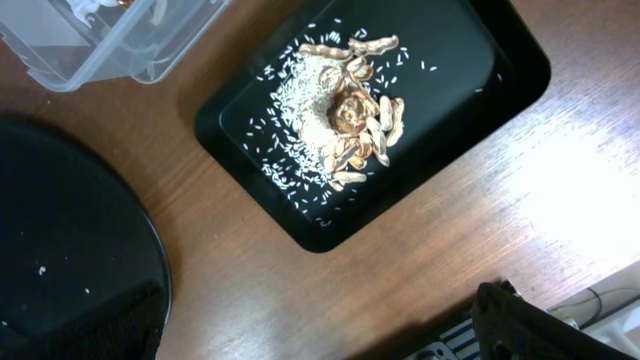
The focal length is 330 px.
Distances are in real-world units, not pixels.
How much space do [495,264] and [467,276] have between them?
1.30 inches

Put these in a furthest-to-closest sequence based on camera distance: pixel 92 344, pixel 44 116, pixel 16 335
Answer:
pixel 16 335, pixel 44 116, pixel 92 344

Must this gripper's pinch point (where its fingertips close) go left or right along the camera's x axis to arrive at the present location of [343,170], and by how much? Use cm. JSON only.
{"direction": "right", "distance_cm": 2.7}

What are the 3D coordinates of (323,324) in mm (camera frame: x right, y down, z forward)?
(8, 186, 415)

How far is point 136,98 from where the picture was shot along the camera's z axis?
339mm

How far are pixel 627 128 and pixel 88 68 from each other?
0.460 metres

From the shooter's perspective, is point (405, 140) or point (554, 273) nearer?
point (405, 140)

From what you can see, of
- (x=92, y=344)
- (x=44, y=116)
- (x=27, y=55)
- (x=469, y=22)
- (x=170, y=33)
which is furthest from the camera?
(x=44, y=116)

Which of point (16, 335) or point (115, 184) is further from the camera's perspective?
point (16, 335)

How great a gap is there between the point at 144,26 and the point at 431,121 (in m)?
0.291

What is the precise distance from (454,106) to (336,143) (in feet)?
0.386

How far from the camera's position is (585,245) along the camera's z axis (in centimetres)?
34.5

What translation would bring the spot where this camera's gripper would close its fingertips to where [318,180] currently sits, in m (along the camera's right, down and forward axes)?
(0.002, -0.033, 0.250)

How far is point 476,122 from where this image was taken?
12.15 inches

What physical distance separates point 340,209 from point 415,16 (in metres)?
0.200

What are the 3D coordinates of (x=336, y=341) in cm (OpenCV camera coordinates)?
(2.5, 21.2, 42.2)

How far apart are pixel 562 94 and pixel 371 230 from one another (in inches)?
8.85

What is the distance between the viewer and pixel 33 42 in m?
0.245

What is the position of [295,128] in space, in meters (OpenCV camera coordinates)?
(-0.022, -0.051, 0.327)

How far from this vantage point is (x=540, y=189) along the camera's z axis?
33.0cm

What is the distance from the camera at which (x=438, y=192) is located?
341 millimetres

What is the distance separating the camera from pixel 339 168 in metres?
0.336

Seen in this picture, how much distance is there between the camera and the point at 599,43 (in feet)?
0.922

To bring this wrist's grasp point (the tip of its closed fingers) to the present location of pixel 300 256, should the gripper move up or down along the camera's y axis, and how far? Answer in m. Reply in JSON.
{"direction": "down", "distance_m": 0.057}

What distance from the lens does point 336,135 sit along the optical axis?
322mm

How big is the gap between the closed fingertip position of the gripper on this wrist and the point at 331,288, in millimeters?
316

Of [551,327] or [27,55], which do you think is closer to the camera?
[551,327]
